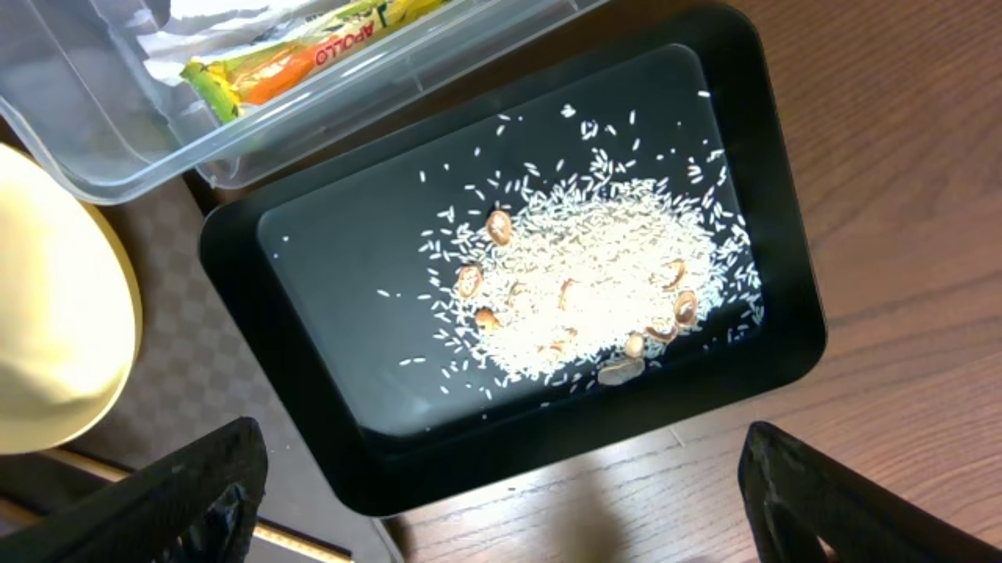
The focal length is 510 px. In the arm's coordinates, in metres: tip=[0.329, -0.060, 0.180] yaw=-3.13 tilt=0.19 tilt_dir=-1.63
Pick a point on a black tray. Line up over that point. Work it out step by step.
Black tray: pixel (412, 444)
Spot straight below the gripper: (494, 260)
Error right in the picture ≈ -0.050 m
Error up in the picture ≈ -0.119 m
Picture right, in the arm's axes = (cos(yaw), sin(yaw)) = (cos(-3.13), sin(-3.13)) = (-1.000, -0.012)
Picture up, in the arm's axes = (-sin(yaw), cos(yaw)) = (0.012, -1.000)
Move = error right × picture right + error up × picture up = -0.050 × (-1.000, -0.012) + (-0.119) × (0.012, -1.000) = (0.049, 0.120) m
Target = tip + move = (0.329, -0.060) + (0.049, 0.120) = (0.378, 0.060) m
Distance to move = √(0.049² + 0.120²) = 0.130 m
Lined up already (within 0.02 m)? 0.130 ≥ 0.02, so no
